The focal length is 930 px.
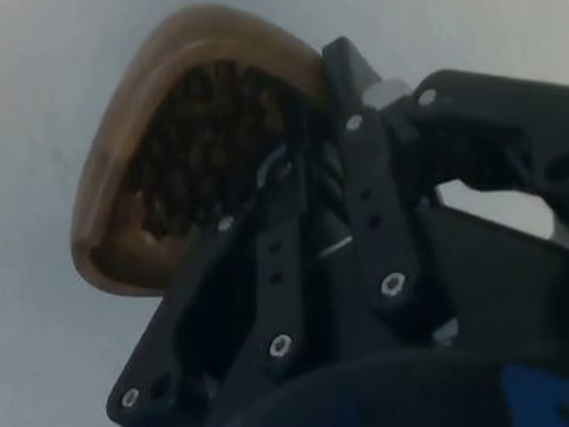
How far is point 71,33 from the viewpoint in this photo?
1.313 feet

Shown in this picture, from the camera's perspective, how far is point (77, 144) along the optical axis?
0.441 metres

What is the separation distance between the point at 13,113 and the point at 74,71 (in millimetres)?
39

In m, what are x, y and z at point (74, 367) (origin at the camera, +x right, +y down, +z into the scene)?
(-0.126, 0.093, 0.555)

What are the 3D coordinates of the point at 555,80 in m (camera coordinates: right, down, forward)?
(0.120, -0.059, 0.430)

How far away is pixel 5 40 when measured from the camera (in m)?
0.401

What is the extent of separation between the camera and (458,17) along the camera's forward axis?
15.97 inches

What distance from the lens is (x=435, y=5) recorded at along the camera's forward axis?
0.401 meters

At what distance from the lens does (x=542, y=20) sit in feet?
1.341

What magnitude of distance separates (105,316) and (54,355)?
0.048 metres

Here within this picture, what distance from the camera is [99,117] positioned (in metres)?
0.431

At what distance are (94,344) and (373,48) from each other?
0.246m

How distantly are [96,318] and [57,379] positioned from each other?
2.50 inches

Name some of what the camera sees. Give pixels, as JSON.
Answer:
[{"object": "cup", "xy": [181, 142]}]

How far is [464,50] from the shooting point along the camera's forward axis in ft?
1.368
